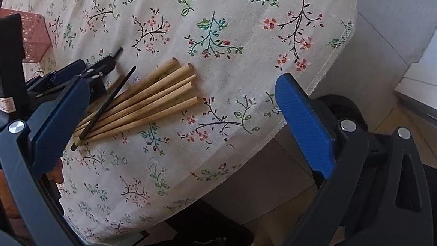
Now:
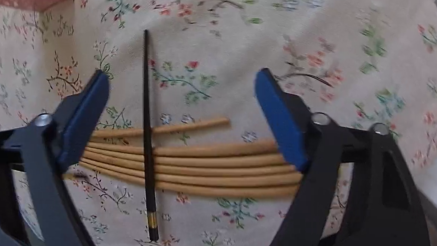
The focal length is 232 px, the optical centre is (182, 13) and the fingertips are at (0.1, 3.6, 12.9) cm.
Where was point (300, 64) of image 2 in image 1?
[145, 27]
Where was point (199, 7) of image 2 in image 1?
[96, 21]
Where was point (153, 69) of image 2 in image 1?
[88, 62]
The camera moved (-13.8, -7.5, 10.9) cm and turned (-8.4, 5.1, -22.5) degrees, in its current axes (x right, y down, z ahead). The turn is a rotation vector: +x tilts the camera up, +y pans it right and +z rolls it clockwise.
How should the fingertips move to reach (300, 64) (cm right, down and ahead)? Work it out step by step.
Same point in image 1: (145, 27)
Lens distortion: too large to triangulate
Estimated depth ≈ 13.7 cm
Right of the camera ≈ 7.8 cm
Down from the camera ≈ 3.3 cm
Offset = (right, down, depth) - fingertips = (7.8, 3.3, 13.7) - (0.1, 3.6, 12.9) = (7.7, -0.3, 0.8) cm
Would the fingertips close on that exact spot? no
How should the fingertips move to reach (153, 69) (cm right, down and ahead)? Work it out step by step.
Same point in image 1: (88, 62)
Lens distortion: too large to triangulate
Estimated depth ≈ 17.1 cm
Right of the camera = (x - centre x) * depth / focal length = (153 - 182) * 17.1 / 232 = -2.1 cm
Down from the camera = (y - centre y) * depth / focal length = (69 - 13) * 17.1 / 232 = 4.1 cm
Offset = (right, down, depth) - fingertips = (-2.1, 4.1, 17.1) - (0.1, 3.6, 12.9) = (-2.2, 0.5, 4.2) cm
Would the fingertips close on that exact spot? no
